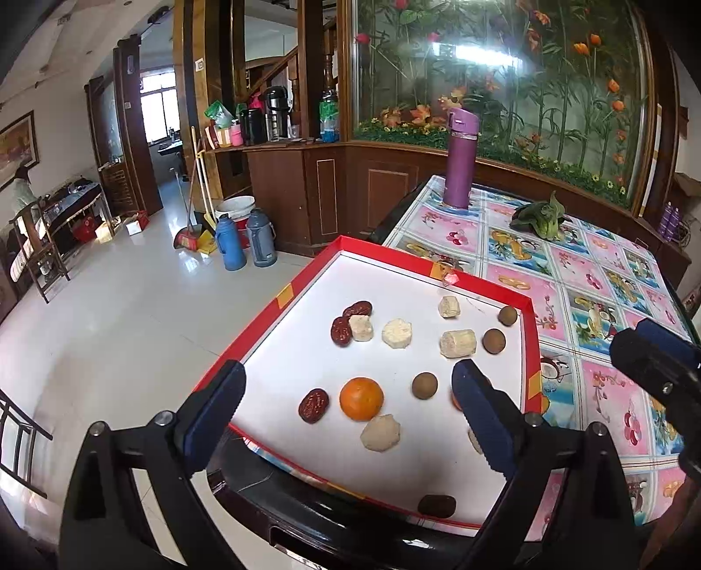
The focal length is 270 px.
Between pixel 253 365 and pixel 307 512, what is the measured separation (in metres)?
0.14

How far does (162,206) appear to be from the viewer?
2.79 metres

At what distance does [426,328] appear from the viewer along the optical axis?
0.879ft

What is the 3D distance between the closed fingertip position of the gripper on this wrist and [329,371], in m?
0.10

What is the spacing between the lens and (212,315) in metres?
1.34

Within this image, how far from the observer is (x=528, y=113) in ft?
3.02

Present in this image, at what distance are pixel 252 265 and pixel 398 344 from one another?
1.61 metres

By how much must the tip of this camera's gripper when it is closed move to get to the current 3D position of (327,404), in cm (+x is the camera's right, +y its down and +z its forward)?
(-1.5, 5.3, 6.1)

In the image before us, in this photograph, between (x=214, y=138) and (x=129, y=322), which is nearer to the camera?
(x=129, y=322)

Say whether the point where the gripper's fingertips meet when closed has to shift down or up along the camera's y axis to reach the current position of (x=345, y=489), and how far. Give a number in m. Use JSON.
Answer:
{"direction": "down", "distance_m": 0.087}

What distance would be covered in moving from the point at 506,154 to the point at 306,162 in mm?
1080

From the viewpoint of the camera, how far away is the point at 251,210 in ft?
5.07

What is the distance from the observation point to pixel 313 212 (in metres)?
1.55

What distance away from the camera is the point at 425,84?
1.03m

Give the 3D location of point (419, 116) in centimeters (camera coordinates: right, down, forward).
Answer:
(36.5, -87.9, 113.9)

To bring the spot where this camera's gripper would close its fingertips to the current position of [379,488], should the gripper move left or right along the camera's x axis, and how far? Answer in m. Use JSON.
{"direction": "right", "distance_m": 0.022}

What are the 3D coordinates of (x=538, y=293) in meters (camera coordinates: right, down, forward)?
(0.277, 0.006, 0.322)

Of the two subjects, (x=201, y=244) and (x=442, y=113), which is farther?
(x=201, y=244)

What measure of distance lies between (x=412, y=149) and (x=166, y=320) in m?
1.65

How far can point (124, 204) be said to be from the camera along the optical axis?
102.00 inches

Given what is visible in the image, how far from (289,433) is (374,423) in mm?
65

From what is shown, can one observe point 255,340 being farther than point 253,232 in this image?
No

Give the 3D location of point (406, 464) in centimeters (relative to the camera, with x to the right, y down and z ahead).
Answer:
(4.3, 12.7, 16.3)

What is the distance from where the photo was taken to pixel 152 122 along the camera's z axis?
3097mm

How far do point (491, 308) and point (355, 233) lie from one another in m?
1.44

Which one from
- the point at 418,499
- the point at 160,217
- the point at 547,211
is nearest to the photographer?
the point at 418,499

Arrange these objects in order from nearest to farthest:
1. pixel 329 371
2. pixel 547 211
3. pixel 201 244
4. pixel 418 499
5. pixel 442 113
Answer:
pixel 418 499
pixel 329 371
pixel 547 211
pixel 442 113
pixel 201 244
